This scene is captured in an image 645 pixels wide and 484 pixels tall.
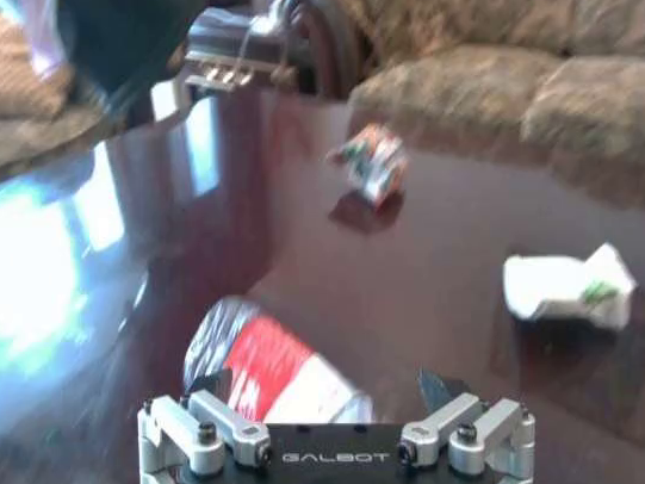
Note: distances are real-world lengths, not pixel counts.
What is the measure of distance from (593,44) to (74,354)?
159.9cm

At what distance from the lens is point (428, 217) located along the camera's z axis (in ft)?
1.72

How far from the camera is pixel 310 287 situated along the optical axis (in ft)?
1.38

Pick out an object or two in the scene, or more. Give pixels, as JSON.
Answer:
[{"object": "bottle", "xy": [271, 372]}]

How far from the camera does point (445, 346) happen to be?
1.173 ft

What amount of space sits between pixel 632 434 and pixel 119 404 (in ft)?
1.31

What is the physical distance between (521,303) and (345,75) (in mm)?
1102

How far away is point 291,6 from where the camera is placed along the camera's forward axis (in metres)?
1.33

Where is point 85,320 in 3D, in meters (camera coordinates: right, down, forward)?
(-0.244, 0.060, 0.383)

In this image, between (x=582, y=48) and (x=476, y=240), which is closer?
(x=476, y=240)

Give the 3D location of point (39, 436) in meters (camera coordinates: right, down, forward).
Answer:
(-0.225, 0.116, 0.292)

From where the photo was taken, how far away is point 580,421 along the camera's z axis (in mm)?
301

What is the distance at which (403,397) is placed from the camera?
0.31m

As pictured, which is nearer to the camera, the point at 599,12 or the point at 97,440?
the point at 97,440

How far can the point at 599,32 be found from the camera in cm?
131.4

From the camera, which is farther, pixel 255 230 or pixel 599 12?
pixel 599 12

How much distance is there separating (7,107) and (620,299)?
4.477 feet

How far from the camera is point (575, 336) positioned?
36.2 centimetres
